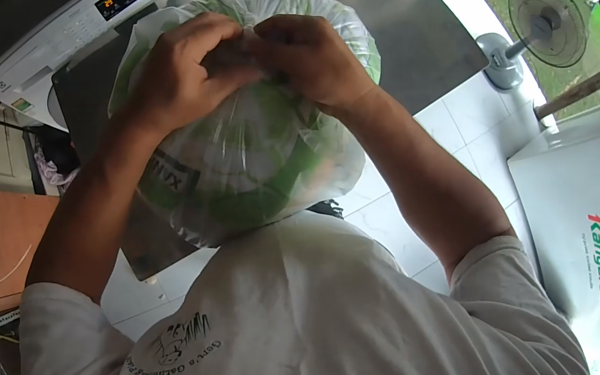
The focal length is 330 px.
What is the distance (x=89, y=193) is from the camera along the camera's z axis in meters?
0.271

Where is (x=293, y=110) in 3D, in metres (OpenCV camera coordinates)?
(-0.006, -0.079, 0.329)

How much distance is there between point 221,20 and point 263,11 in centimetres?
8.6

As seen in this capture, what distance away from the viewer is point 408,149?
0.295m

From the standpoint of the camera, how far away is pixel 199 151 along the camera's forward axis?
32.0cm

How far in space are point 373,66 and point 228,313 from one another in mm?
334

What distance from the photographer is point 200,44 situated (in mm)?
257

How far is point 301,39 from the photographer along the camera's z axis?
0.275 m

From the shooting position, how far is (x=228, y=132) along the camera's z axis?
0.318 metres

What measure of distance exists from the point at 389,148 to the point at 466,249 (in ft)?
0.469

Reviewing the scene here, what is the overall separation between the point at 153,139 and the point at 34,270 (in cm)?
19.9

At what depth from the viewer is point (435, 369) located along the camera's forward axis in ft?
0.557

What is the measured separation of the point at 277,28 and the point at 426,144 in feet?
0.594

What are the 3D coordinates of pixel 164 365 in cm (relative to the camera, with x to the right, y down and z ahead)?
(-9.2, 12.9, 19.4)

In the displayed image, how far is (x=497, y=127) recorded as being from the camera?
1538mm

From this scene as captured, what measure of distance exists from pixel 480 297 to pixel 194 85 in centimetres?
32.3

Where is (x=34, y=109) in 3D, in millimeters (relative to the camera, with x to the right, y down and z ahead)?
(-794, -240, 727)

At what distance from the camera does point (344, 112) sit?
11.67 inches
